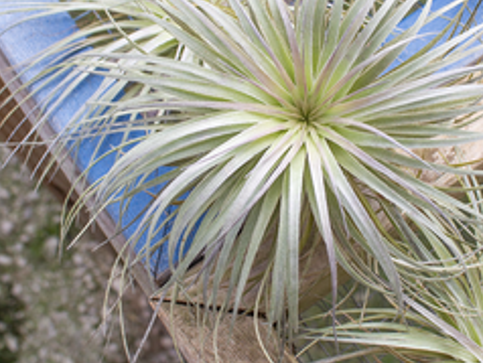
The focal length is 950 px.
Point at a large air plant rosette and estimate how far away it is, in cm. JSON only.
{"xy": [281, 122], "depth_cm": 45.7}
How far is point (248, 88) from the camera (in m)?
0.461
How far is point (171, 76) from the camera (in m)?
0.469
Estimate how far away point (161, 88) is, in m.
0.459
